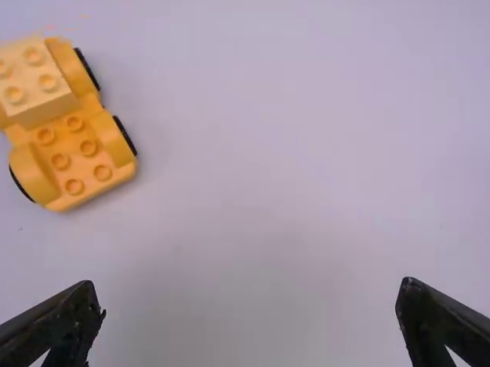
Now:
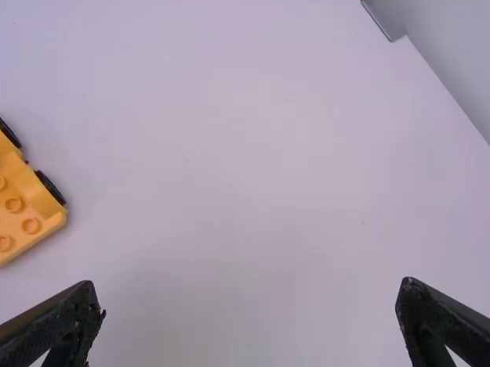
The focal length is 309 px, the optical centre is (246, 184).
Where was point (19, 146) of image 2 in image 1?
[99, 89]
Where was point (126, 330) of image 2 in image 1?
[182, 298]
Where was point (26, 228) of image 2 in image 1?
[97, 174]
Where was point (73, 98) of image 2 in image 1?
[155, 44]
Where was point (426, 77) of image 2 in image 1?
out of view
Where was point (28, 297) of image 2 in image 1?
[91, 246]
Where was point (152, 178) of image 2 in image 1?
[227, 140]
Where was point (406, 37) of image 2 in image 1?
out of view
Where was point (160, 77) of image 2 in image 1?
[247, 32]
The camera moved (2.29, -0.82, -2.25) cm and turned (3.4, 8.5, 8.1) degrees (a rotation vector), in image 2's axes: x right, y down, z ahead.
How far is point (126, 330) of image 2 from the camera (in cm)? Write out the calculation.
In image 1: (182, 298)
Lens distortion: small
With the camera's turn undone = (182, 298) rotated by (-3.4, -8.5, -8.1) degrees = (150, 336)
Parallax in x = 150 − 126 = 24 px
Pixels from centre = 150 − 246 = -96 px
Depth = (focal length × move right − pixels from centre × move ahead) / parallax = (309 × 2.29 − (-96) × (-2.25)) / 24 = (707.61 − 216) / 24 = 491.61 / 24 = 20.5 cm
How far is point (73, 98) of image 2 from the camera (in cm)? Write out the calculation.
In image 1: (155, 44)
Lens distortion: small
With the camera's turn undone = (155, 44) rotated by (-3.4, -8.5, -8.1) degrees = (87, 76)
Parallax in y = 76 − 98 = -22 px
Pixels from centre = 76 − 184 = -108 px
Depth = (focal length × move down − pixels from centre × move ahead) / parallax = (309 × (-0.82) − (-108) × (-2.25)) / (-22) = (-253.38 − 243) / (-22) = -496.38 / (-22) = 22.6 cm
